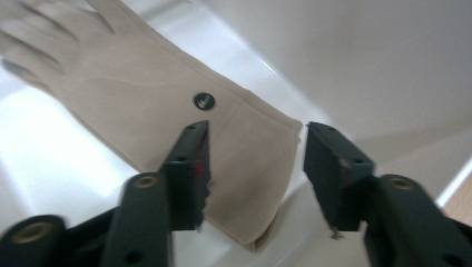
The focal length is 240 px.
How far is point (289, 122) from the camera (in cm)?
17.9
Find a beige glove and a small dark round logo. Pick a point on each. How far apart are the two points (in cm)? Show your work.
Beige glove: pixel (127, 81), depth ≈ 18.9 cm
Small dark round logo: pixel (204, 99), depth ≈ 18.5 cm
Offset in the image plane ≈ 6.3 cm
Depth offset = 18.9 - 18.5 = 0.4 cm
Total distance = √(offset in the image plane² + depth offset²) = √(6.3² + 0.4²) = 6.3 cm
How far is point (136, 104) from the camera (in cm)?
18.3
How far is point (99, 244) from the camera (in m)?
0.06
